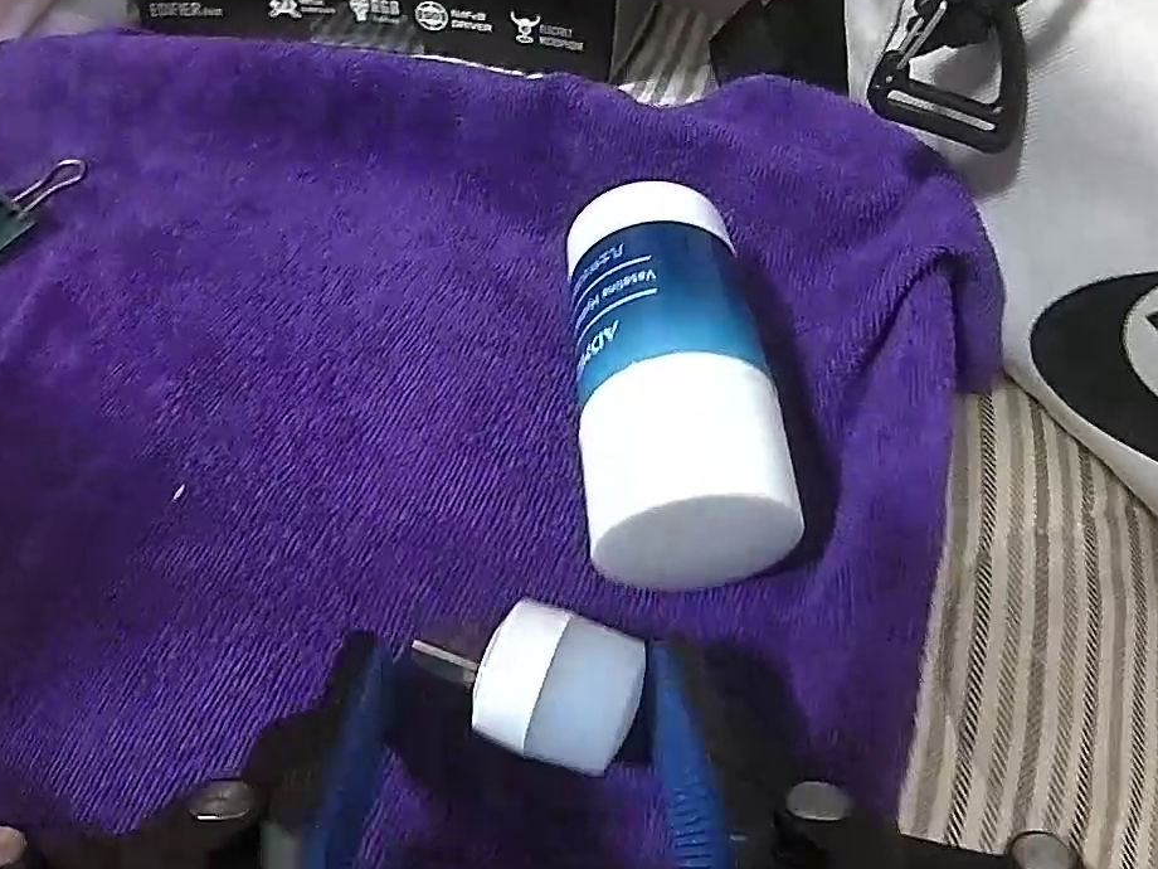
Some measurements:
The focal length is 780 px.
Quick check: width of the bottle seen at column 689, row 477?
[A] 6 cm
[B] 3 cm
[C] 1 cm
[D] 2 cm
B

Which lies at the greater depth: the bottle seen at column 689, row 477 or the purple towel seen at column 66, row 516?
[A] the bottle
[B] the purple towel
B

